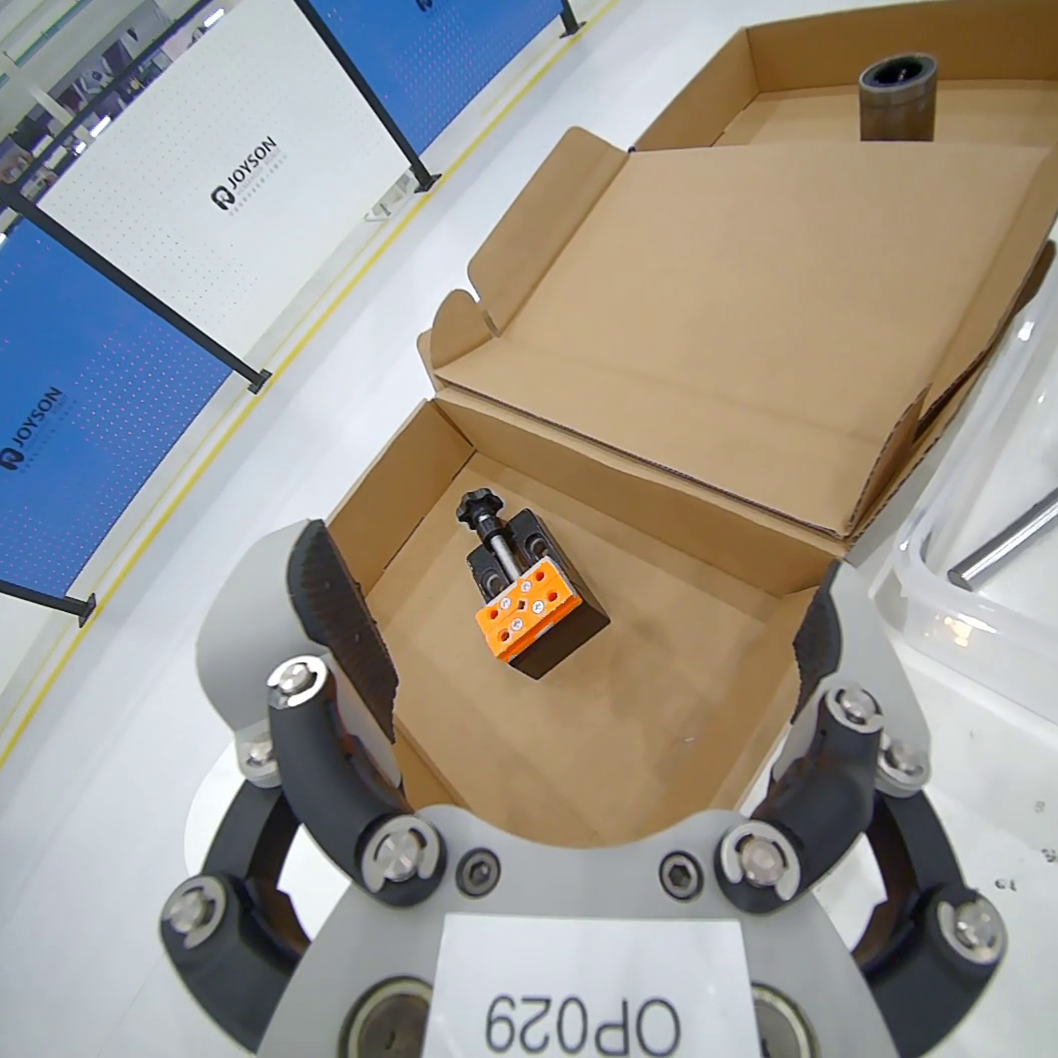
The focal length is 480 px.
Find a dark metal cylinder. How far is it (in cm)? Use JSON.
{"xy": [898, 102], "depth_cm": 30.3}
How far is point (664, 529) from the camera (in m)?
0.281
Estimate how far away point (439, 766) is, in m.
0.294
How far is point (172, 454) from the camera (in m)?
2.188
